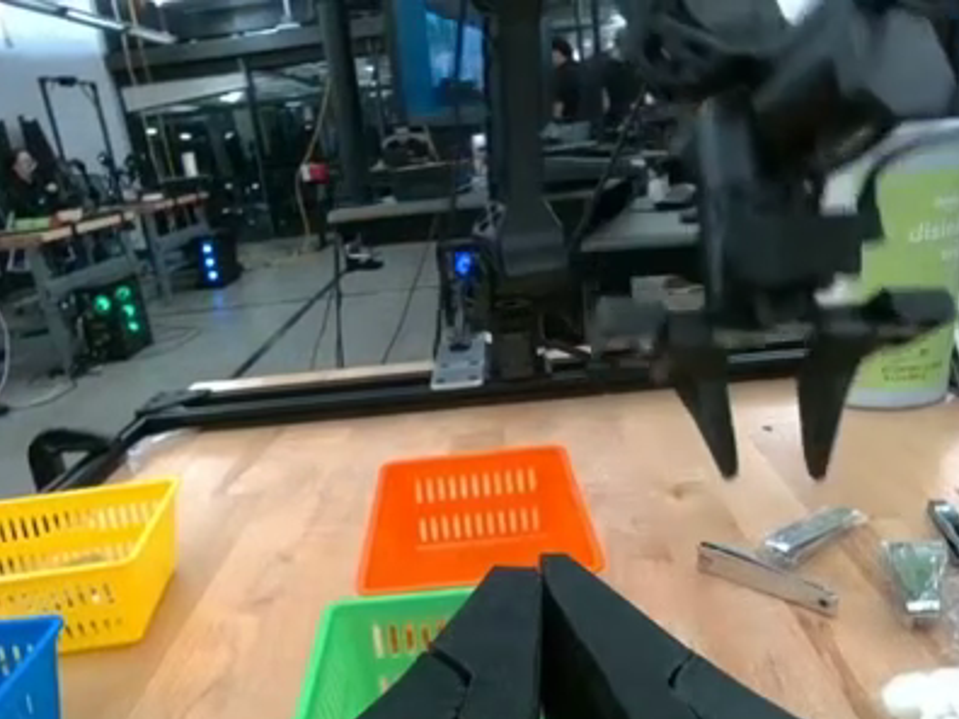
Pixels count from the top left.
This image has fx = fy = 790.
Which side edge of the image, right or left, would the yellow bin near (93, 579) reach if pushed sideways along the longest route out?
right

If the yellow bin near (93, 579) were shoved to the left across the picture, would it head toward the middle or the edge?
the edge

